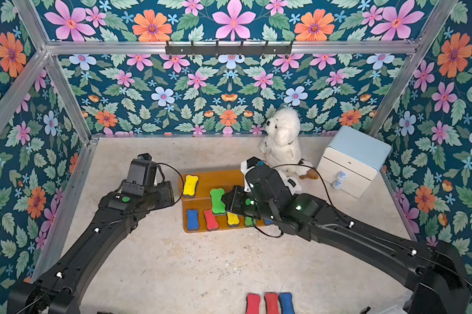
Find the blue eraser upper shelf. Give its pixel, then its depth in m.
(288, 313), 0.788 m
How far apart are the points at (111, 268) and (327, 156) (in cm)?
77.9
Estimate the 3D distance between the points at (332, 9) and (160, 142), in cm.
75.7
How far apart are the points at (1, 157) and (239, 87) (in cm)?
77.4
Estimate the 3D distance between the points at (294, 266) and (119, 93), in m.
0.855
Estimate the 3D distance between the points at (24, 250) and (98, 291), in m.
0.266
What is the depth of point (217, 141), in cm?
121.5
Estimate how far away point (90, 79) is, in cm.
107.0
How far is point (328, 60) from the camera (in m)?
1.011
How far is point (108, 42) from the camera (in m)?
0.957
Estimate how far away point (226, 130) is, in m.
1.250
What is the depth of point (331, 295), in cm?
83.6
